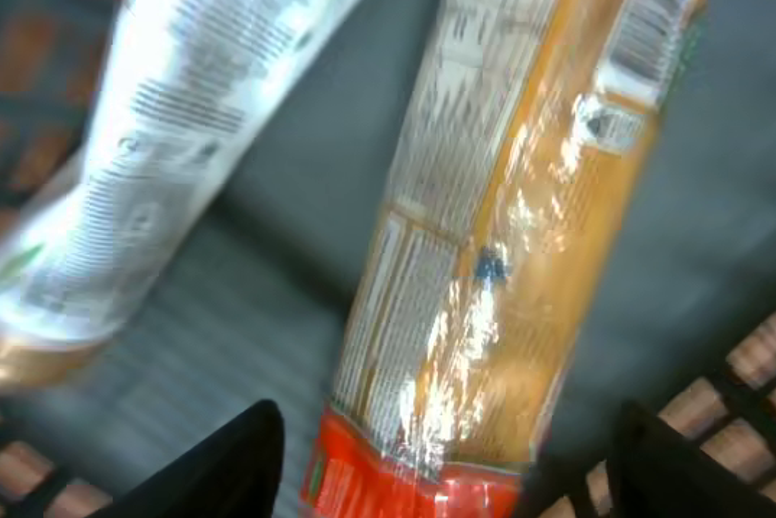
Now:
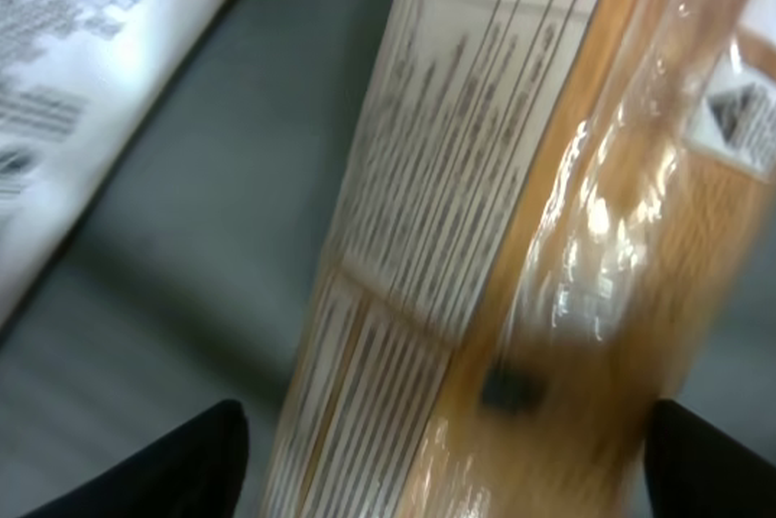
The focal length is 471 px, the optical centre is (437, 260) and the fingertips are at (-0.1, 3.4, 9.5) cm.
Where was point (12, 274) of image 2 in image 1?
[188, 221]
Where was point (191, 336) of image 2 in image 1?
[289, 267]
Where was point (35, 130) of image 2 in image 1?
[220, 132]
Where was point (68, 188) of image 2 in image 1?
[228, 164]
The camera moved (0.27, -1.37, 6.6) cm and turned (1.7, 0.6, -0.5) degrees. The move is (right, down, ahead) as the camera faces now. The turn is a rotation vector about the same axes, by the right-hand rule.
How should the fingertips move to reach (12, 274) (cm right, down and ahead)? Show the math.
In image 1: (188, 221)
Lens distortion: small
Corrected for the turn = (188, 221) rotated by (-1.7, -0.6, 0.5) degrees = (182, 233)
Shift in x = 182 - 12 = 170 px
Pixels from centre = 182 - 437 = -255 px
Depth = (focal length · move right - pixels from centre · move ahead) / shift = (471 · 0.27 - (-255) · 6.6) / 170 = (127.17 - (-1683)) / 170 = 1810.17 / 170 = 10.6 cm
Right of the camera = (x - centre x) · depth / focal length = (12 - 437) · 10.6 / 471 = -9.6 cm
Down from the camera = (y - centre y) · depth / focal length = (274 - 260) · 10.6 / 471 = 0.3 cm
From the fingertips = (right, down, depth) - fingertips = (-9.6, 0.3, 10.6) - (-0.1, 3.4, 9.5) = (-9.5, -3.1, 1.1) cm
Would the fingertips close on that exact spot? no
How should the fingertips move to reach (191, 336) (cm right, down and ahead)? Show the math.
In image 1: (289, 267)
Lens distortion: small
Corrected for the turn = (289, 267) rotated by (-1.7, -0.6, 0.5) degrees = (283, 280)
Shift in x = 283 - 191 = 92 px
Pixels from centre = 283 - 437 = -154 px
Depth = (focal length · move right - pixels from centre · move ahead) / shift = (471 · 0.27 - (-154) · 6.6) / 92 = (127.17 - (-1016.4)) / 92 = 1143.57 / 92 = 12.4 cm
Right of the camera = (x - centre x) · depth / focal length = (191 - 437) · 12.4 / 471 = -6.5 cm
Down from the camera = (y - centre y) · depth / focal length = (336 - 260) · 12.4 / 471 = 2.0 cm
From the fingertips = (right, down, depth) - fingertips = (-6.5, 2.0, 12.4) - (-0.1, 3.4, 9.5) = (-6.4, -1.4, 2.9) cm
Would the fingertips close on that exact spot? no
